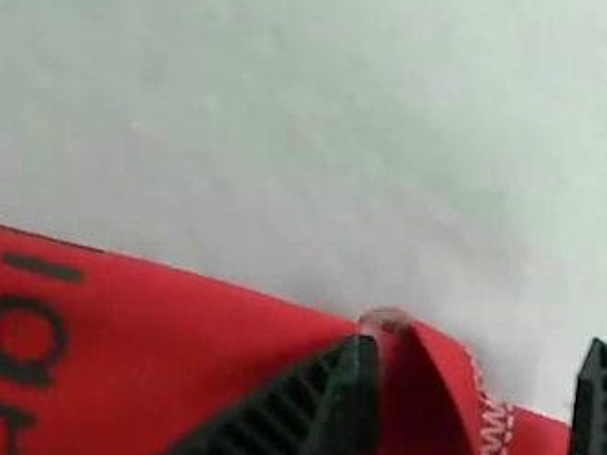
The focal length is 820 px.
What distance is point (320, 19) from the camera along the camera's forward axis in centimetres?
13.9

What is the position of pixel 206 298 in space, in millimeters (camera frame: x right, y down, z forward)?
(-15, 11, 136)

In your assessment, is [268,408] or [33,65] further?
[33,65]

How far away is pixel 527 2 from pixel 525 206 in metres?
0.034

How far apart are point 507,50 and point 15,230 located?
0.281 ft

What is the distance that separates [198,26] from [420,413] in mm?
73

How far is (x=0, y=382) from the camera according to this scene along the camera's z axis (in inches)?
5.41

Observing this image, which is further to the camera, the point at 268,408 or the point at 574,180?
the point at 574,180

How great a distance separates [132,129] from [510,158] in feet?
0.208

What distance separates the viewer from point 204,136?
0.142 meters

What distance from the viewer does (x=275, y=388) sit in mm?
115

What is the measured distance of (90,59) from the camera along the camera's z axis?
5.63 inches

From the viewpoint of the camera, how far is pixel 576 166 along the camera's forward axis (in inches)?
5.38

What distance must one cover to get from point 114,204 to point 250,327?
3.2 cm

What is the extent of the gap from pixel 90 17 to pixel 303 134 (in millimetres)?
39

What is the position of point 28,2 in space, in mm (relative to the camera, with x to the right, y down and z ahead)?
(-44, -36, 143)

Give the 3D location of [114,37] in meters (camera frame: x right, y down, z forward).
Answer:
(-0.030, -0.031, 0.142)

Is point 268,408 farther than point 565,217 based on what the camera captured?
No

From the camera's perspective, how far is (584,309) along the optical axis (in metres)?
0.138

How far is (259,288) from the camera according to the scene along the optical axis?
0.144 m

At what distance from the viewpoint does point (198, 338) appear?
0.442 ft
